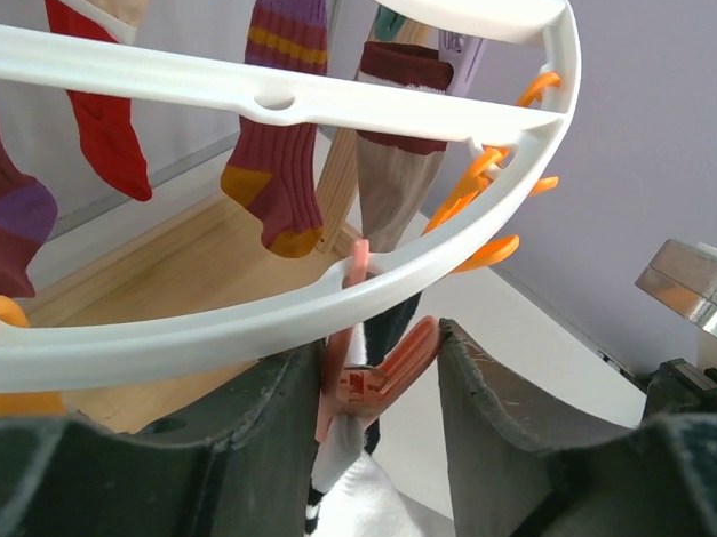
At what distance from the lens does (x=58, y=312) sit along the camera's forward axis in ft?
1.742

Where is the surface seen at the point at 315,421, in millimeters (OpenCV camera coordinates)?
(-11, 38, 123)

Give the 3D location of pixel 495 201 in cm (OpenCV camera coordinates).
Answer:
(3.7, -1.8, 13.1)

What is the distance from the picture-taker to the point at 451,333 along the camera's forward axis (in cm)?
12.7

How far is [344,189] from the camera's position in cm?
57.9

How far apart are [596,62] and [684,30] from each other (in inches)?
3.63

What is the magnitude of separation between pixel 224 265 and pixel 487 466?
1.932 feet

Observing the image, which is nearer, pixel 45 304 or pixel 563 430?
pixel 563 430

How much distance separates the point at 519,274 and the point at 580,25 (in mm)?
357

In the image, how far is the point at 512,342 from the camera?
676 millimetres

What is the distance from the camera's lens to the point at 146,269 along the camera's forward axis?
23.40 inches

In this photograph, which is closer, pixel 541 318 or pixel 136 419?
pixel 136 419

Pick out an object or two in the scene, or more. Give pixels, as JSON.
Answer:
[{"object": "hanger", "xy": [183, 333]}]

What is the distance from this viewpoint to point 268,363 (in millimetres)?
107

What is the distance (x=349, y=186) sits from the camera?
0.573 metres

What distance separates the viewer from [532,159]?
0.477ft

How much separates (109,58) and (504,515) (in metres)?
0.128

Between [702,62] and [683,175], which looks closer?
[702,62]
